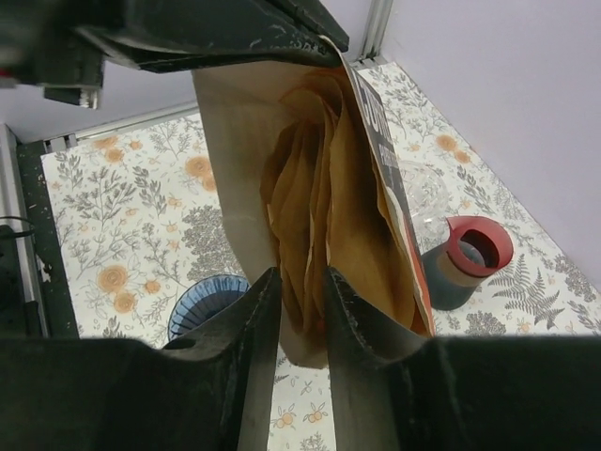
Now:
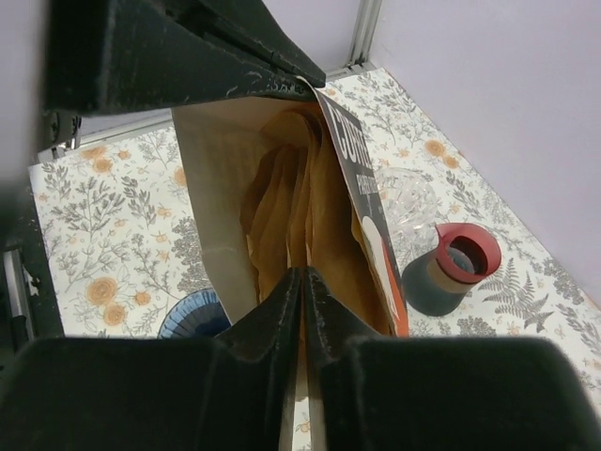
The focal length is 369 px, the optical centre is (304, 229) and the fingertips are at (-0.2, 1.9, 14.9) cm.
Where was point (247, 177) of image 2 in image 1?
[267, 149]
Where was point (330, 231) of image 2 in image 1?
[348, 206]
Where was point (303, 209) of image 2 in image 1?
[325, 179]
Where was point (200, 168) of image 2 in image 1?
[220, 136]
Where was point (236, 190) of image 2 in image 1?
[256, 160]
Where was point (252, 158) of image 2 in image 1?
[271, 131]
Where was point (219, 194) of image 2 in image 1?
[239, 163]
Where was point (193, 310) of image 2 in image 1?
[204, 297]
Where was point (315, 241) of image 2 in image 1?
[334, 216]
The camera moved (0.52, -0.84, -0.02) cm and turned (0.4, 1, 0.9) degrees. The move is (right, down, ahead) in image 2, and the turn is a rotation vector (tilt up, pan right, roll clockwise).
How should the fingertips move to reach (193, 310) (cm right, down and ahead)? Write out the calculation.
Same point in image 1: (204, 297)
Lens distortion: small
With the camera's turn undone = (204, 297) rotated by (-0.4, -1, -0.9) degrees = (198, 302)
Shift in y = 302 − 310 = -8 px, too small to triangulate
Depth by eye ≈ 35.6 cm
Right of the camera = (x − centre x) × depth ÷ focal length = (193 − 304) × 35.6 ÷ 369 = -10.7 cm
Down from the camera = (y − centre y) × depth ÷ focal length = (310 − 229) × 35.6 ÷ 369 = 7.8 cm
From the fingertips = (right, down, depth) − fingertips = (-10.7, 7.8, 35.6) − (-0.2, 1.9, 14.9) = (-10.5, 5.9, 20.7) cm
Is that point where the fingertips would close? no
